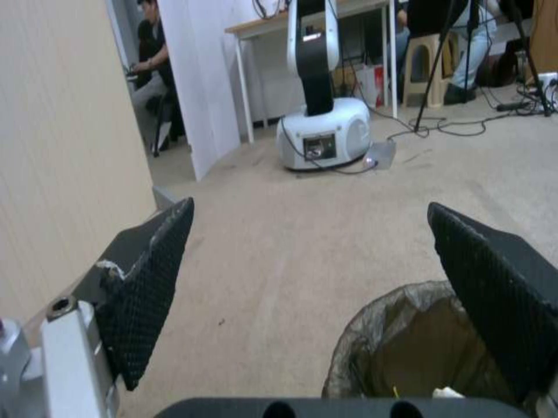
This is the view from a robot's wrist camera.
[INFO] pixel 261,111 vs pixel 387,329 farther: pixel 261,111
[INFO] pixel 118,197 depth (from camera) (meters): 1.29
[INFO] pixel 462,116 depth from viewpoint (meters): 1.80
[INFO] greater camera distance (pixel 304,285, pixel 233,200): pixel 233,200
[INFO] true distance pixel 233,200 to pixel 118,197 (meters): 0.53
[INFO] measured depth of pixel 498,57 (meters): 2.24
